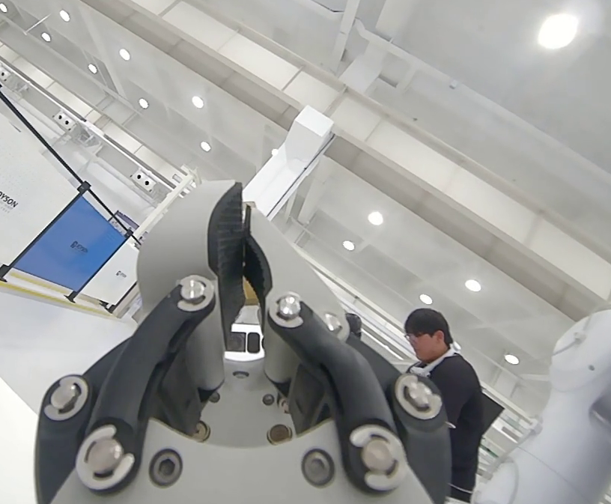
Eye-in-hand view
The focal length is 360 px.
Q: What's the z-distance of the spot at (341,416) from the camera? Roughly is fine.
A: That's 0.08 m.
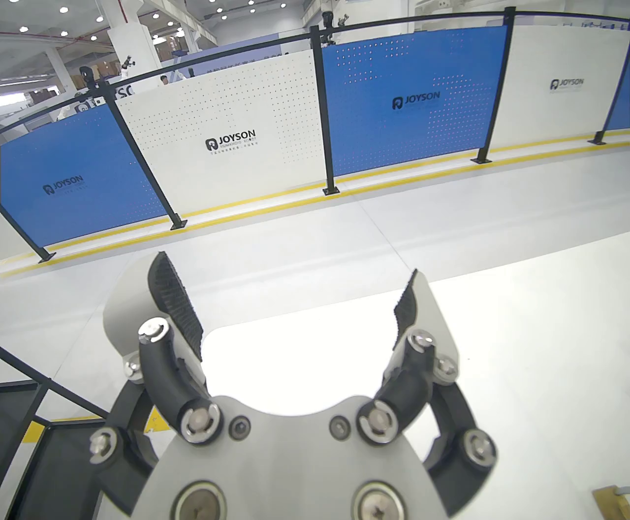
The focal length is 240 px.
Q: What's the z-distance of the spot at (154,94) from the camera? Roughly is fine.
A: That's 1.55 m.
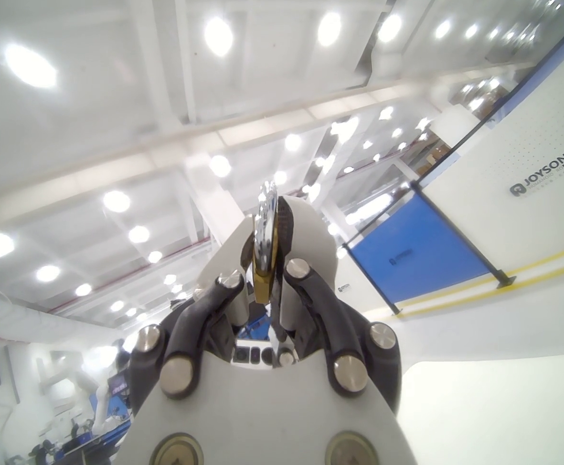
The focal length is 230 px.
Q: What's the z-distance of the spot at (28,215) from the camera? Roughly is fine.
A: That's 2.50 m.
